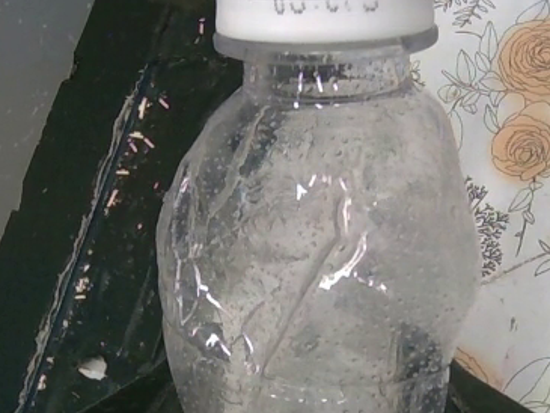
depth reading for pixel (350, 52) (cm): 8
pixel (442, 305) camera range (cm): 8
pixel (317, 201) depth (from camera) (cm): 8
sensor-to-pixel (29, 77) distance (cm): 37
